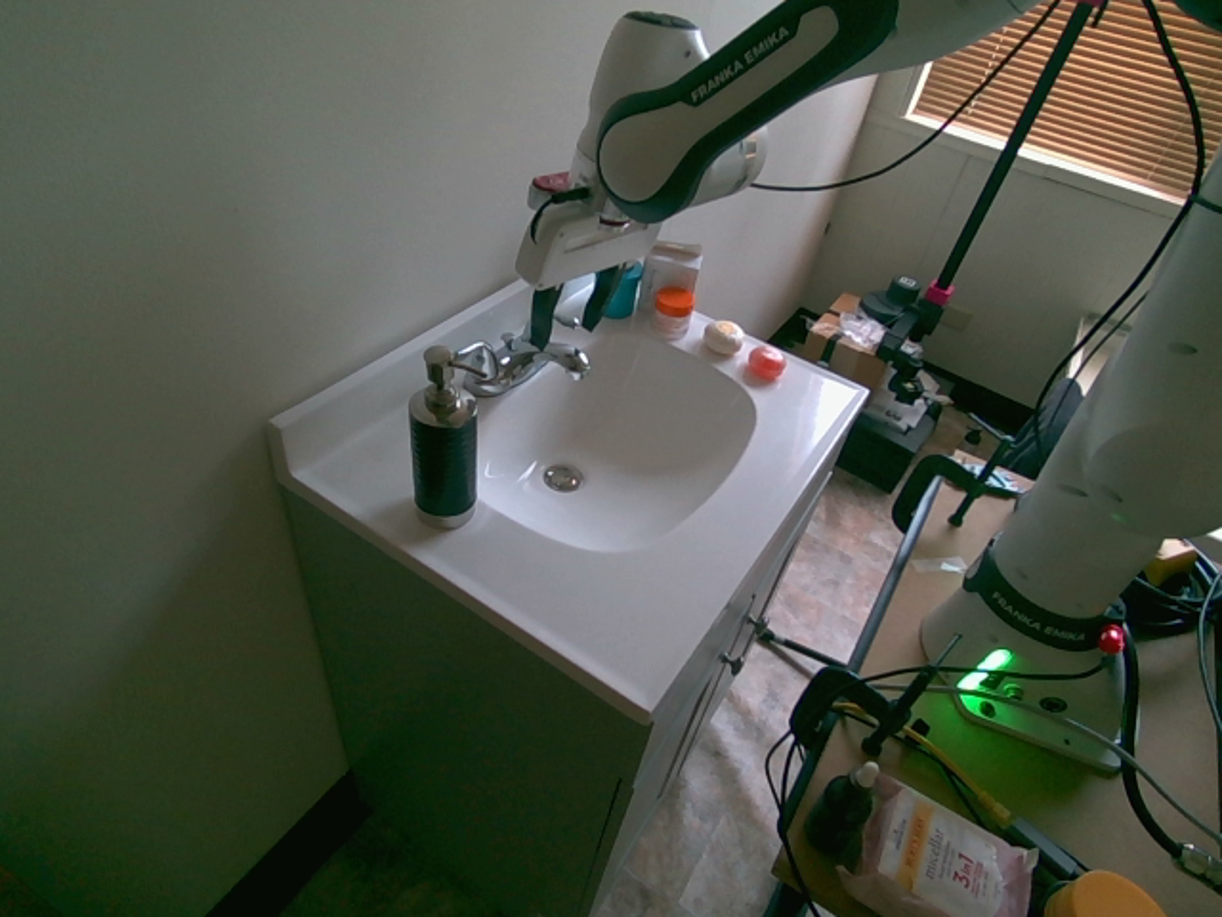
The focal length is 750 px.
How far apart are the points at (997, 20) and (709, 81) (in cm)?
19.6
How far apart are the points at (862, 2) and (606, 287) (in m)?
0.44
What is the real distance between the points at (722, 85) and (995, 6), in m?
0.18
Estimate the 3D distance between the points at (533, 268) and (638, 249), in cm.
16.5
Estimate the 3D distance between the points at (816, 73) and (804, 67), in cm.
0.9
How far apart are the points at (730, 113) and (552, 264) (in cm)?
25.6
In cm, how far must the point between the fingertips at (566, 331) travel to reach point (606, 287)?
7.0
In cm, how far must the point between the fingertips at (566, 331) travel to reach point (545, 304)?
7.9
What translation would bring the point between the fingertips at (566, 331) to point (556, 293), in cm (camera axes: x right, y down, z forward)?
-0.5, -2.6, -8.7
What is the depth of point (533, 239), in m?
0.74
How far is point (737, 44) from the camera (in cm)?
54.2
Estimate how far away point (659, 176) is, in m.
0.60
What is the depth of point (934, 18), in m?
0.51
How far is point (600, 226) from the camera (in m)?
0.78
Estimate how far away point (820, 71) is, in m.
0.52
